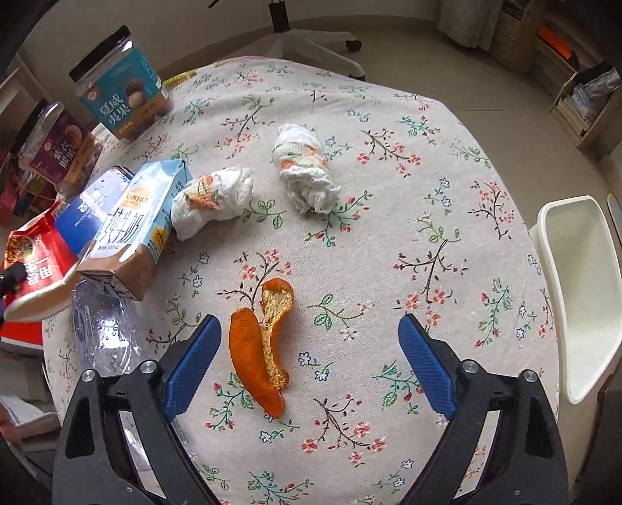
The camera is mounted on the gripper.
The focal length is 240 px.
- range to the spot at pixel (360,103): 8.0 in.
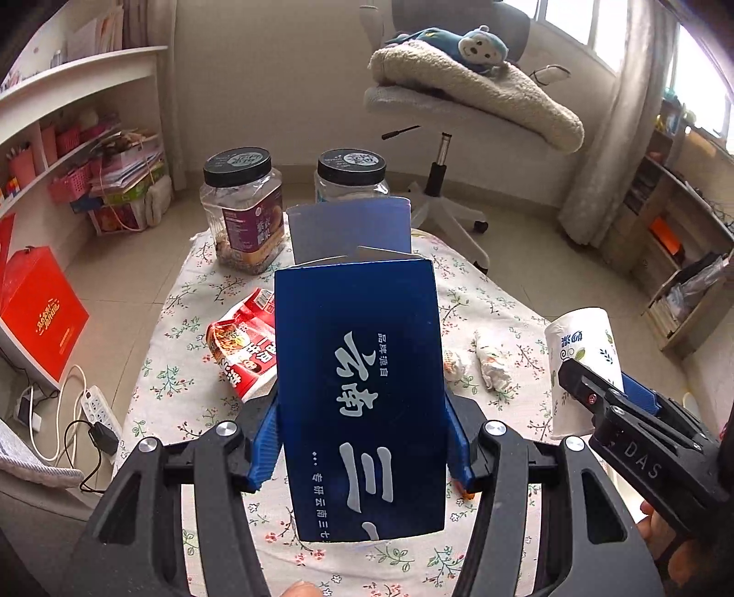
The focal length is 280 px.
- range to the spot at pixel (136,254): 31.1 in.
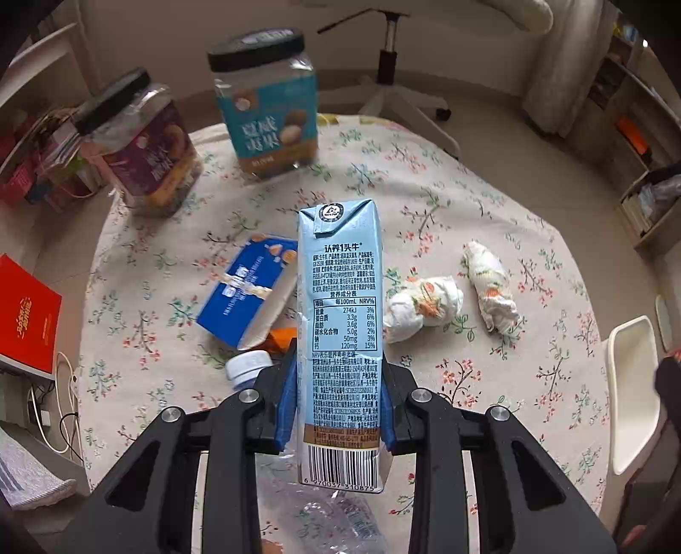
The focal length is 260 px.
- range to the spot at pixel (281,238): 8.2 in.
